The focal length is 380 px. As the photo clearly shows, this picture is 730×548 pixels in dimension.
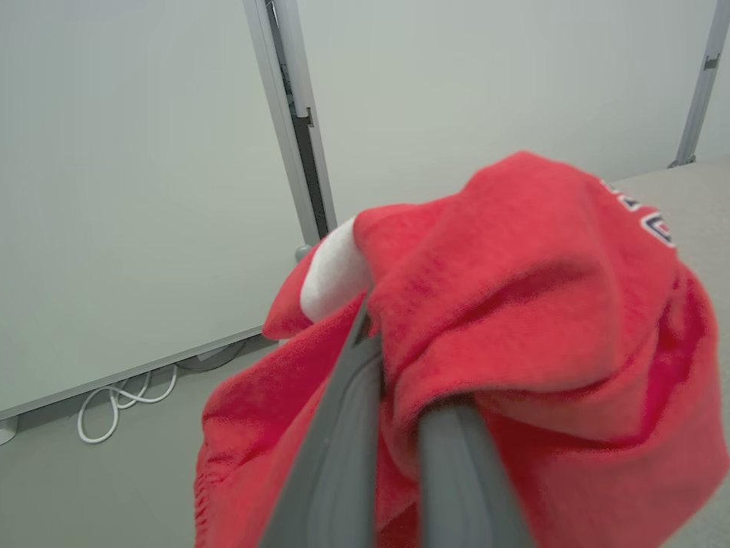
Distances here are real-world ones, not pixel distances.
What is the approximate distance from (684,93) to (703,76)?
72 millimetres

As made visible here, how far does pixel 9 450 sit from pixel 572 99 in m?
1.405

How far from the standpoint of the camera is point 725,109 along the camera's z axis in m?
0.904

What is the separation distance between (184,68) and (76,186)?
0.825 ft

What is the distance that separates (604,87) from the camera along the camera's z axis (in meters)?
0.816

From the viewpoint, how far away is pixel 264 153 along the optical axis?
0.672 m

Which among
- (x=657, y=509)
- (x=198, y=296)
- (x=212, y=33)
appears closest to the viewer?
(x=657, y=509)

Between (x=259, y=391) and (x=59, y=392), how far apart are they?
2.883 ft

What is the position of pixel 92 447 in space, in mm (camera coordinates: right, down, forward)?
(-518, 331, 734)

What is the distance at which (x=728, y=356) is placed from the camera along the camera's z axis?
0.813 feet

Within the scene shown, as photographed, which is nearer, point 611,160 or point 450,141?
point 450,141

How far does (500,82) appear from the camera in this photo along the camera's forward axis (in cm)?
73.3

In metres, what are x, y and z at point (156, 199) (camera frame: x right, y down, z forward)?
(-0.352, -0.125, 0.653)

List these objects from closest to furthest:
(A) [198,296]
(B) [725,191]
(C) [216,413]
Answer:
(C) [216,413] < (B) [725,191] < (A) [198,296]

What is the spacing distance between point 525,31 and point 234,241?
70.5 cm

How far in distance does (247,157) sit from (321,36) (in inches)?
9.33

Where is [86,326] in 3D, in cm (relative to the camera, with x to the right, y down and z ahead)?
(-51.4, 9.8, 71.9)

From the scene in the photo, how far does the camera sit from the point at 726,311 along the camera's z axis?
0.282 metres

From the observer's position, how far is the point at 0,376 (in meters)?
0.709

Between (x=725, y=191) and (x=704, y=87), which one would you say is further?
(x=704, y=87)

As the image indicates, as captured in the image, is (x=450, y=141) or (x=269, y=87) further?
(x=450, y=141)

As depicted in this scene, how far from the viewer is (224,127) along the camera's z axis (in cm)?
63.2

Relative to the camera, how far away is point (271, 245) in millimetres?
759
